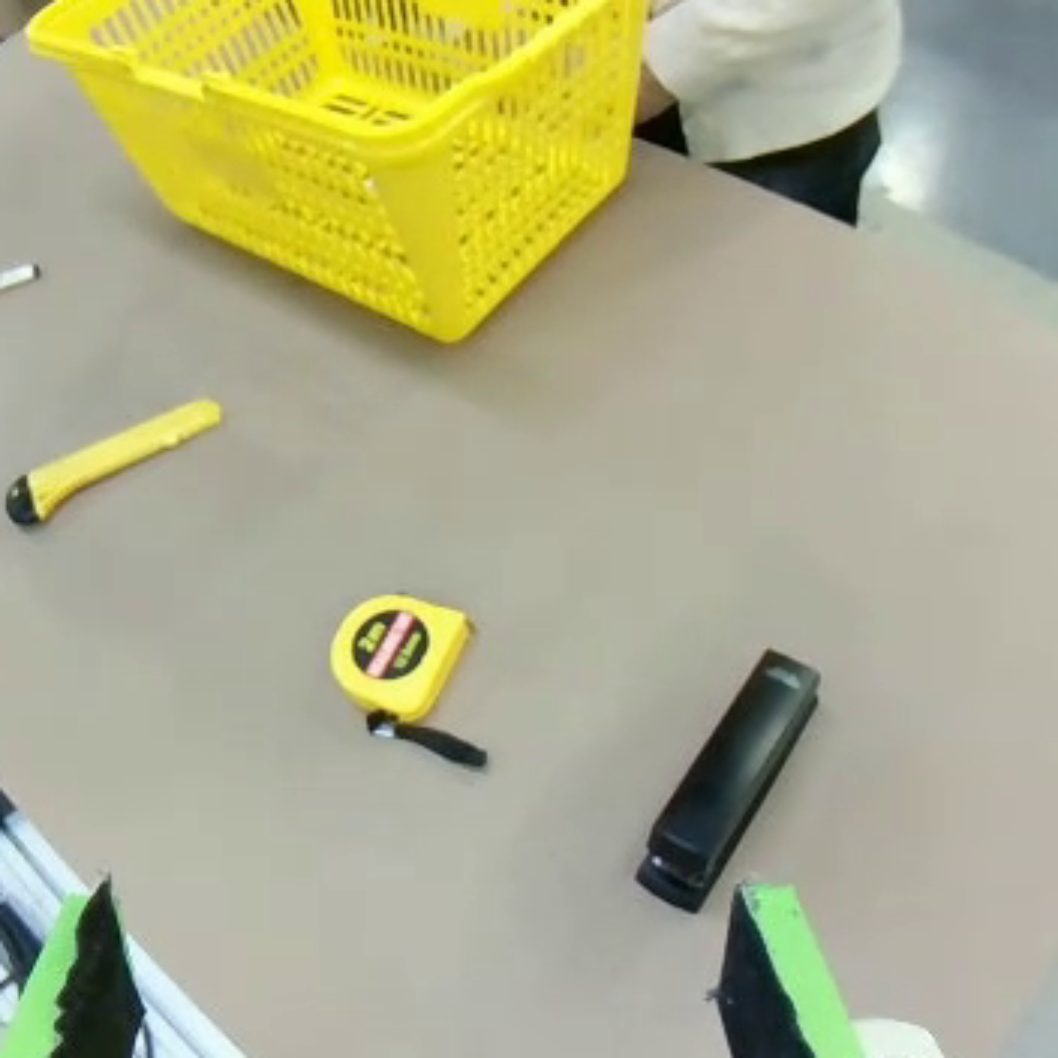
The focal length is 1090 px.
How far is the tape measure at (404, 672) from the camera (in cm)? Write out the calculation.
Physical size ≈ 7.4 cm
Opposite edges: (395, 595), (412, 741)
Size in pixels = √((412 − 395)² + (741 − 595)²) = 147 px
Depth = focal length × physical size / size in pixels = 1090 × 7.4 / 147 = 54.9 cm
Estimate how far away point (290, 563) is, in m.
0.592
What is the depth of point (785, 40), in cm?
65.2
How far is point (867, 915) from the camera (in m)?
0.438
